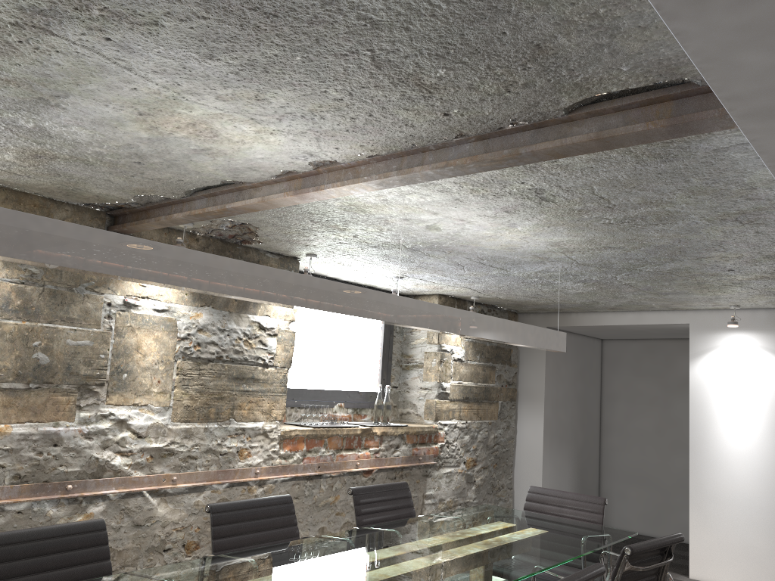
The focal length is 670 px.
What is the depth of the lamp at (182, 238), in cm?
347.4
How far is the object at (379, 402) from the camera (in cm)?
501.7
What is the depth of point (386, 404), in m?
5.051
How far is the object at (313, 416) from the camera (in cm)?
456.2
